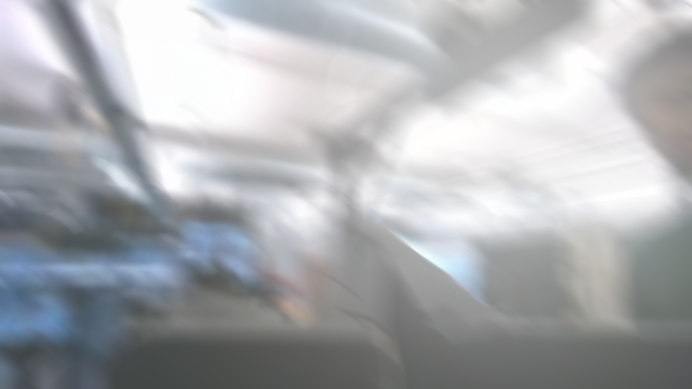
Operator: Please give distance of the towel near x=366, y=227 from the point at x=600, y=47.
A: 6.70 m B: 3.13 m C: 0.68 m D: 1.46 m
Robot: B
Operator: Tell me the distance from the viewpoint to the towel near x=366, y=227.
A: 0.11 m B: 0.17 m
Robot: A
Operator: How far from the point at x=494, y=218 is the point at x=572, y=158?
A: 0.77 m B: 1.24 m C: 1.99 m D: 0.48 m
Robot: B
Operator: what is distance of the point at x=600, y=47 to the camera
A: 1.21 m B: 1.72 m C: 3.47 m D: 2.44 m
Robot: D
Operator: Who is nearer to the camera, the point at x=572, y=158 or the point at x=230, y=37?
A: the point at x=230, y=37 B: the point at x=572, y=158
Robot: A
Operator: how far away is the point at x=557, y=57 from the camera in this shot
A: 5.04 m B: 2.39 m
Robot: B
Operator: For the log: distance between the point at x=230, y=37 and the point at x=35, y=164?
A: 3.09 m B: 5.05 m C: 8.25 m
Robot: A
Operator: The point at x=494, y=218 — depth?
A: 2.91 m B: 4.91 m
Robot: B
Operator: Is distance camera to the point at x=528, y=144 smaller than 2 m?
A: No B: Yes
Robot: A
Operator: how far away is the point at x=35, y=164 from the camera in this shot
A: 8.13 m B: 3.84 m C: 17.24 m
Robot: B
